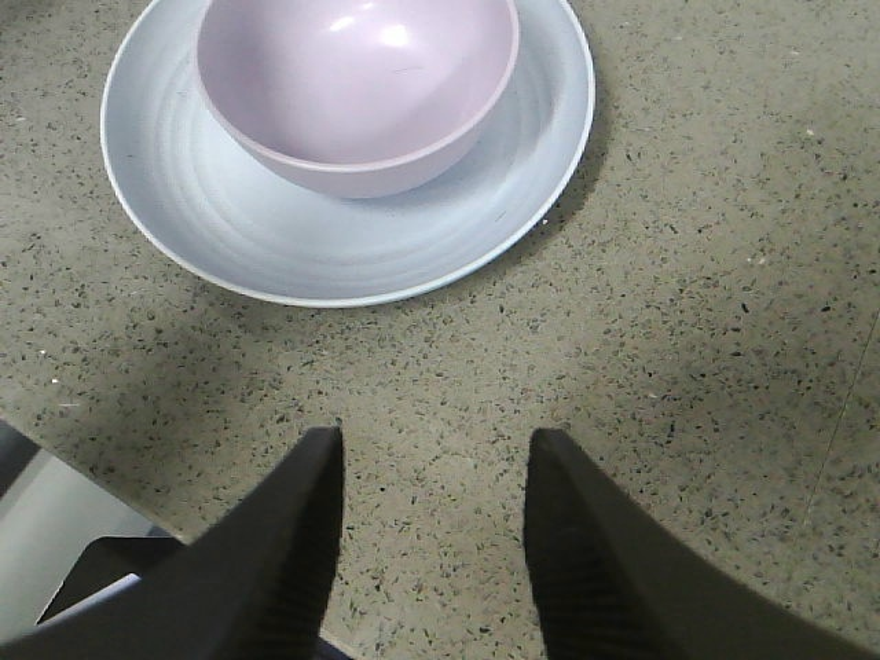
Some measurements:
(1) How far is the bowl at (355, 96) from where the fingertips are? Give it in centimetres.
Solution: The fingertips are 25.5 cm from the bowl at (355, 96).
